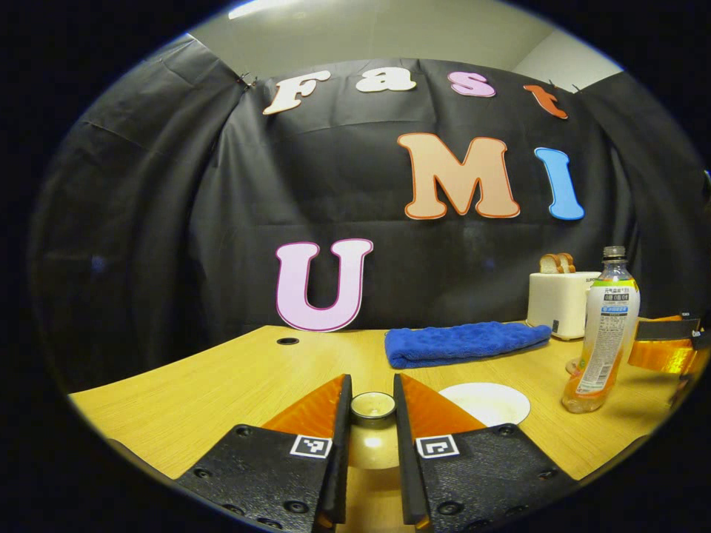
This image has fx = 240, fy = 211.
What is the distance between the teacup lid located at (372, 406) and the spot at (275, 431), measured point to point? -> 6.0 cm
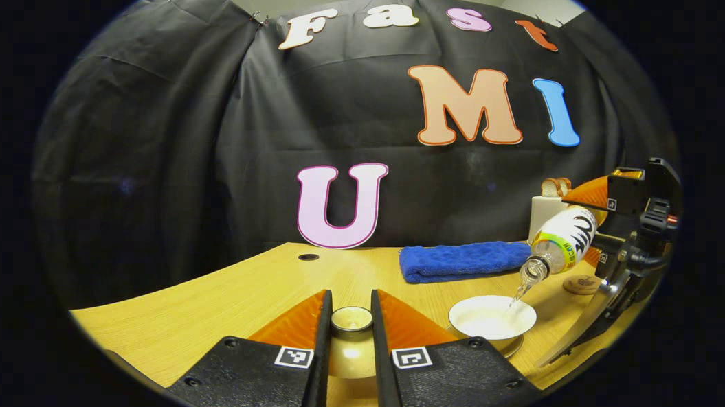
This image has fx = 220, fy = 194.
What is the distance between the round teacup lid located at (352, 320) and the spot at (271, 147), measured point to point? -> 68.1 cm
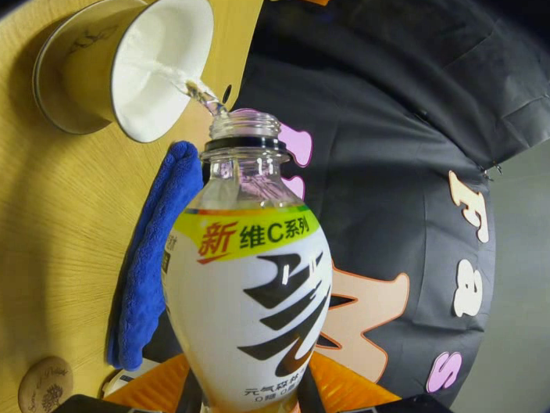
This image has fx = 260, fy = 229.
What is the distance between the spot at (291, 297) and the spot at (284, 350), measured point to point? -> 2.3 cm
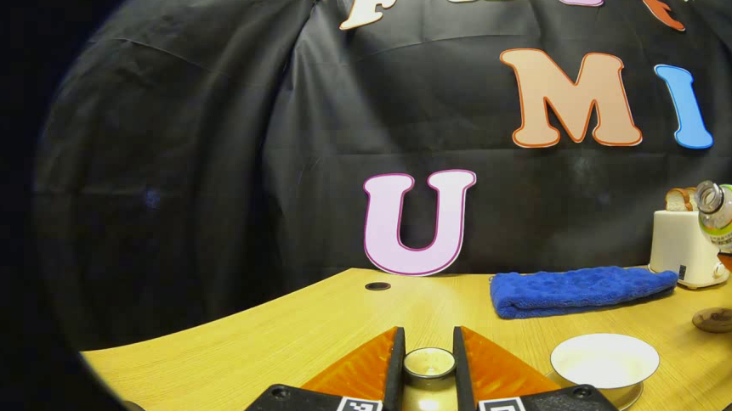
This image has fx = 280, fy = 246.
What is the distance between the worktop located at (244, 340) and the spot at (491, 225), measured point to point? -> 57.1 cm
